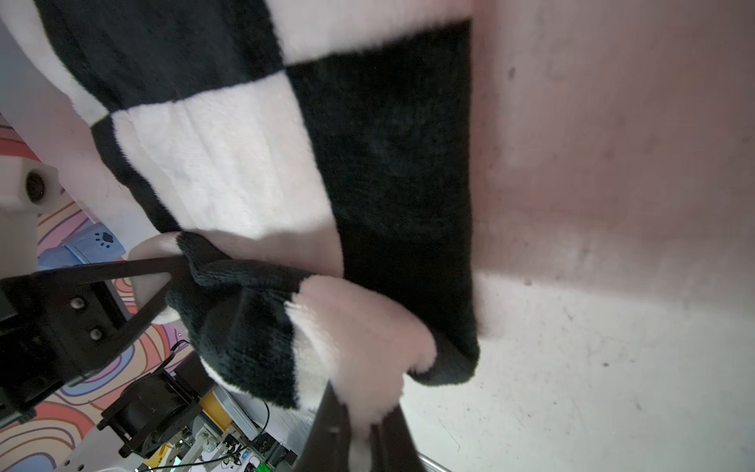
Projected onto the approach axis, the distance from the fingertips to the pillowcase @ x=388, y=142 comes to 0.7in.
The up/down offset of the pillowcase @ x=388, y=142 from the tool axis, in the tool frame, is 3.0in up.
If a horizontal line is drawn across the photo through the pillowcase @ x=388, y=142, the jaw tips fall below it.
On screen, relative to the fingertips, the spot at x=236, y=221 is higher.
